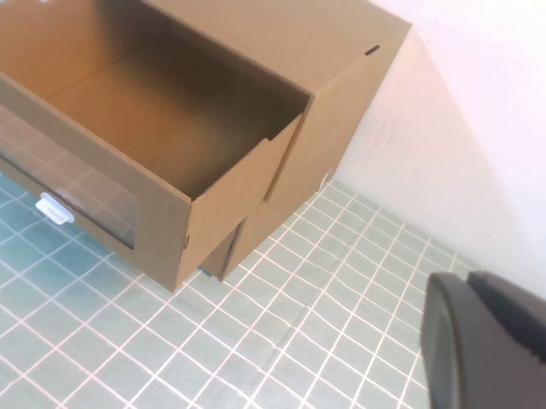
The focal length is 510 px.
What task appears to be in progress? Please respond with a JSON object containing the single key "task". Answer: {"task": "opening or closing a drawer"}
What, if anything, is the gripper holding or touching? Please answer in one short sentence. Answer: The gripper does not appear to be holding or touching anything.
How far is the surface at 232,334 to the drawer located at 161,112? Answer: 276 mm or so.
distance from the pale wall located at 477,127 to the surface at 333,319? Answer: About 352 mm apart.
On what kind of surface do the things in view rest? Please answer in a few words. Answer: A pale tiled floor
